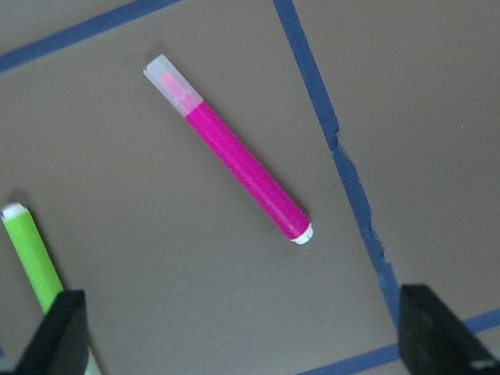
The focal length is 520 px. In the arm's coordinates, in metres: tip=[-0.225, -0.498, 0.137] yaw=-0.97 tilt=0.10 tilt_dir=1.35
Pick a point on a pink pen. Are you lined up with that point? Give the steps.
Pink pen: pixel (286, 214)
Where the gripper would land: (239, 204)
Gap right in the image ≈ 0.026 m
Gap up in the image ≈ -0.003 m
Image right, in the arm's axes = (cos(yaw), sin(yaw)) = (cos(-0.97), sin(-0.97)) = (0.565, -0.825)
Image up, in the arm's axes = (-sin(yaw), cos(yaw)) = (0.825, 0.565)
Move = gap right × image right + gap up × image up = 0.026 × (0.565, -0.825) + (-0.003) × (0.825, 0.565) = (0.012, -0.023) m
Target = tip + move = (-0.225, -0.498) + (0.012, -0.023) = (-0.213, -0.521) m
Distance to move = √(0.012² + (-0.023)²) = 0.026 m
Lined up (within 0.02 m)? 0.026 ≥ 0.02, so no
